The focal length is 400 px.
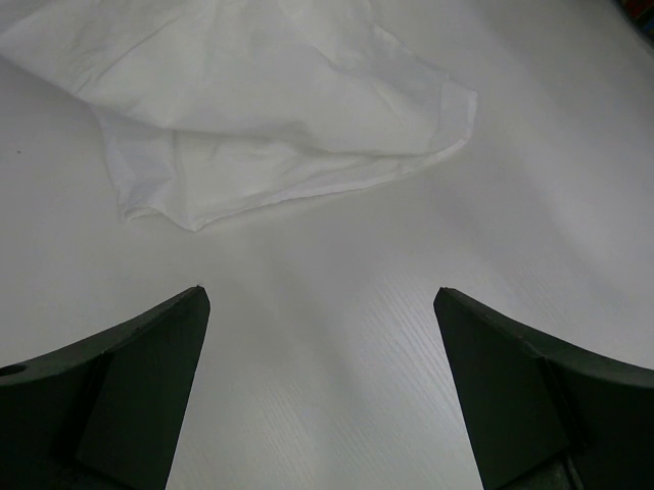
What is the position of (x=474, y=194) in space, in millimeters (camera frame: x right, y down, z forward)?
(138, -51, 376)

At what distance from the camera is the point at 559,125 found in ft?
1.275

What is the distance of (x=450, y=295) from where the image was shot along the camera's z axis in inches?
5.52

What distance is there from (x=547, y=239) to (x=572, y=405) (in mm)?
338

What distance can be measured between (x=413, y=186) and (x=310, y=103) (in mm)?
124

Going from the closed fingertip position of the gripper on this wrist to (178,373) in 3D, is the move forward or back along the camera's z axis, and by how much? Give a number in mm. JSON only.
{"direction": "back", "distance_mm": 30}

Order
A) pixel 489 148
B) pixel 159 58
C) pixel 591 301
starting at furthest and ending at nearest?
pixel 489 148 > pixel 591 301 > pixel 159 58

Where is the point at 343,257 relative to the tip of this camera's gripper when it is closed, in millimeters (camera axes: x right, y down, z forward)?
(16, -11, 219)

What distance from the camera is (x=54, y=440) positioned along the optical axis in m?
0.066

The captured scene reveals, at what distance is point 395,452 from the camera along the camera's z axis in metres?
0.334

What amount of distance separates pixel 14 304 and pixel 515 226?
0.476 m

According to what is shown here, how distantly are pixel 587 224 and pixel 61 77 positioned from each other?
45.4 centimetres

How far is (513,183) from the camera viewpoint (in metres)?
0.377

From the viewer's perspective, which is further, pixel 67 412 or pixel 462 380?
pixel 462 380

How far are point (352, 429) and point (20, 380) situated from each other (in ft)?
1.022

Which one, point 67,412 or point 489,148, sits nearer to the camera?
point 67,412

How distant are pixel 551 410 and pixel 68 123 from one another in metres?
0.483

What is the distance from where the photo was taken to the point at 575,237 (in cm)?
36.5

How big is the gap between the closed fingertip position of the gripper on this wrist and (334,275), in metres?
0.216

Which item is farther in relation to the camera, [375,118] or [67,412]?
[375,118]

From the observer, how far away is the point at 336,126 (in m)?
0.344

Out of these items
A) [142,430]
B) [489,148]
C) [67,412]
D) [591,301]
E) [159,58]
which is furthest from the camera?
[489,148]

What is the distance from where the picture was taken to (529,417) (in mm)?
84

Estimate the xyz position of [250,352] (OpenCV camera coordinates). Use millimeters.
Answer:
(-69, 93, 354)

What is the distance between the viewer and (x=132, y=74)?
0.313 m

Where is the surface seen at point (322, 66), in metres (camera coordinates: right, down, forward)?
(-0.005, -0.155, 0.338)

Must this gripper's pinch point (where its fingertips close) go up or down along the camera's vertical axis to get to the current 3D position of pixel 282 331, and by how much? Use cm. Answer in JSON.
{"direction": "down", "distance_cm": 5.5}
